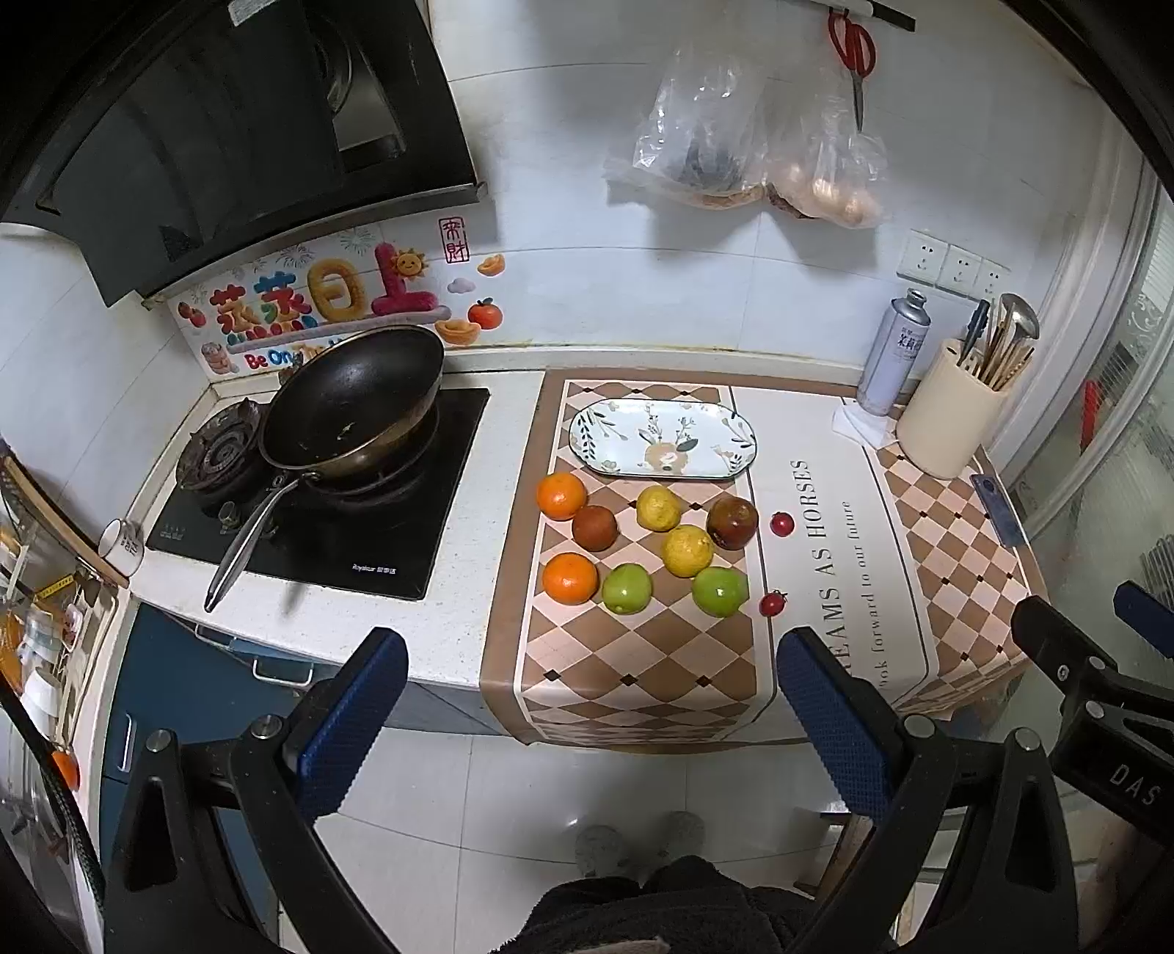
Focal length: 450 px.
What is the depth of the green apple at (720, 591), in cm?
51.4
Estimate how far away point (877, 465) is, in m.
0.634
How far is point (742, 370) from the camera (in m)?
0.763
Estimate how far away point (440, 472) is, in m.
0.646
